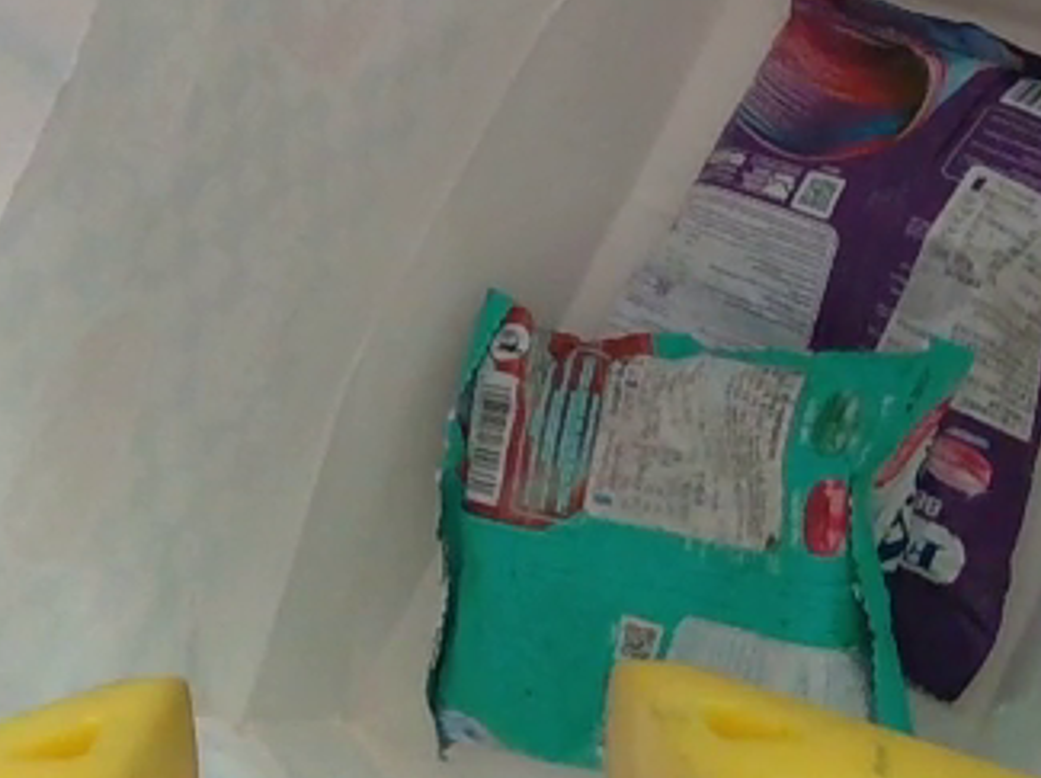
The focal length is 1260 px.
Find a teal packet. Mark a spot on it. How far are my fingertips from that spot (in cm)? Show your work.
Where the fingertips would meet: pixel (402, 731), depth ≈ 9.3 cm
Teal packet: pixel (658, 561), depth ≈ 32.5 cm
Ahead = object depth - fingertip depth = 32.5 - 9.3 = 23.2 cm
Right of the fingertips ≈ 6.9 cm
Down from the fingertips ≈ 4.4 cm
Straight-line distance = √(ahead² + right² + down²) = √(23.2² + 6.9² + 4.4²) = 24.6 cm
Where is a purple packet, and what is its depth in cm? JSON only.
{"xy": [962, 209], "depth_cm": 31.6}
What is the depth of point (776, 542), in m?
0.309
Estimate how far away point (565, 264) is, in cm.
39.4
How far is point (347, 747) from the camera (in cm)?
36.3
